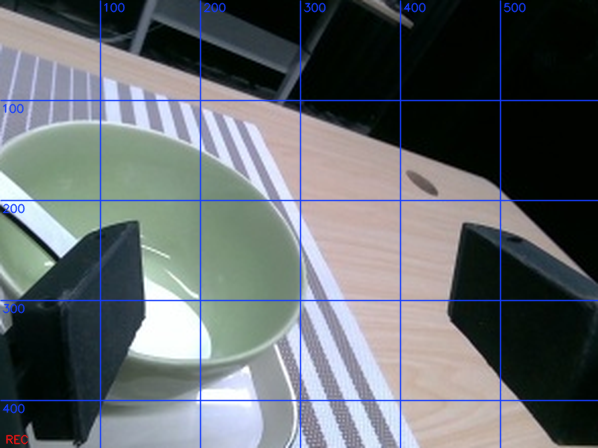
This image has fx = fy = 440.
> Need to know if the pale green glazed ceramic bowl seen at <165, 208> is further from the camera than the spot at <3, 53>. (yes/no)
No.
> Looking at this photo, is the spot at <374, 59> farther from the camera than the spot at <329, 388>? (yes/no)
Yes.
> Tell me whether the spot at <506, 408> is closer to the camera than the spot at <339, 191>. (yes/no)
Yes.
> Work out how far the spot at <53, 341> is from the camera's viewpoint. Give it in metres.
0.059
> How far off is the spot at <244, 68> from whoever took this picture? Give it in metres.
2.428
